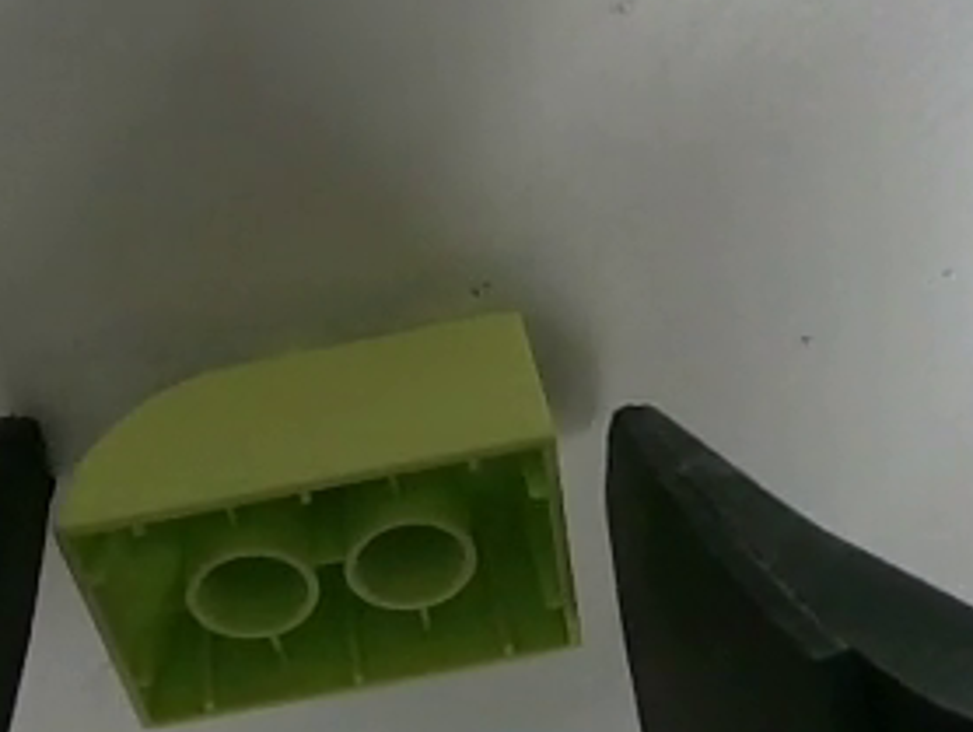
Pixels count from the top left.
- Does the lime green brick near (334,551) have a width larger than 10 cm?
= no
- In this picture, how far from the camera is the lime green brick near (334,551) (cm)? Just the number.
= 13.0
